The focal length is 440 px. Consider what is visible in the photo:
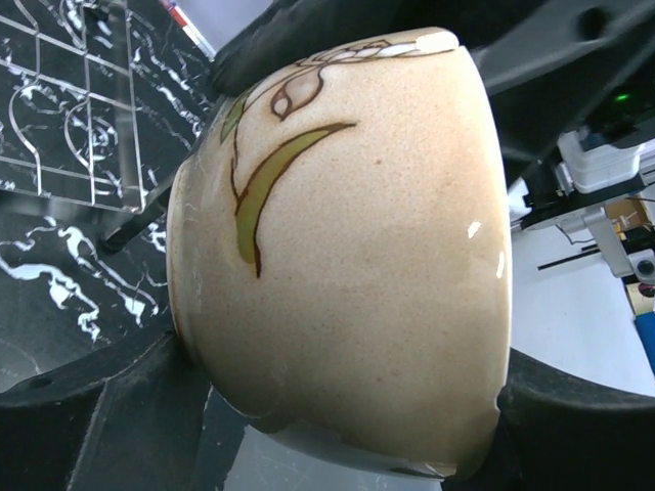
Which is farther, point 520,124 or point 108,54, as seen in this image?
point 108,54

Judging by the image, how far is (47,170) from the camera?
0.365m

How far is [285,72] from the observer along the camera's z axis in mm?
97

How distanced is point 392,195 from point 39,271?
349mm

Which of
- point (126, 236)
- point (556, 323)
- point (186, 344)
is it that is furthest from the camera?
point (556, 323)

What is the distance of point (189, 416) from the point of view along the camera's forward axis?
0.113 m

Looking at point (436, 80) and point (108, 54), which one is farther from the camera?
point (108, 54)

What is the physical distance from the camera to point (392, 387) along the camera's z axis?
7.7cm

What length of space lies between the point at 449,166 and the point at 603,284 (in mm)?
2941

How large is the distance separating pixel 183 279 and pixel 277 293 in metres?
0.026

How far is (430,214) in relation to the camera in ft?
0.237

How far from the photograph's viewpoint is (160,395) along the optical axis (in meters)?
0.092

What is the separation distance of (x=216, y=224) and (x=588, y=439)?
0.223 feet

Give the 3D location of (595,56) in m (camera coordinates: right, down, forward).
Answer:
(0.076, -0.053, 0.125)

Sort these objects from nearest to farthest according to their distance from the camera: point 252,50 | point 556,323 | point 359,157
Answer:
1. point 359,157
2. point 252,50
3. point 556,323

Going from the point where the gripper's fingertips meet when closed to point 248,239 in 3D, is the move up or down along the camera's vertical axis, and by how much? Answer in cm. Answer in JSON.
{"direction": "up", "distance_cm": 2.0}

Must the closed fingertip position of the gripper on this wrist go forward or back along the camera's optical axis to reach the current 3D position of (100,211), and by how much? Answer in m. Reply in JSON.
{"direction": "forward", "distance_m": 0.237}

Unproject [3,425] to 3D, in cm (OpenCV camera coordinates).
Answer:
(-3.5, 2.0, 4.7)

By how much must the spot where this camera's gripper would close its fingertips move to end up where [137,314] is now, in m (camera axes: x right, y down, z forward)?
(-0.162, 0.041, 0.235)

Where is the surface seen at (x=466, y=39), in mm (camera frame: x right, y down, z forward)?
(47, -70, 150)

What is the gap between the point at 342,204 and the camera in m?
0.076

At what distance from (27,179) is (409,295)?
38.2 cm

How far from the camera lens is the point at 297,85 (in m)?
0.089

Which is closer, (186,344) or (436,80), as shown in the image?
(436,80)

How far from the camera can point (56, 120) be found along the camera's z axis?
38.8 centimetres

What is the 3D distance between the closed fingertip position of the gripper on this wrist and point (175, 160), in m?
0.386

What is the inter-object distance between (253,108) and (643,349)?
262.6cm
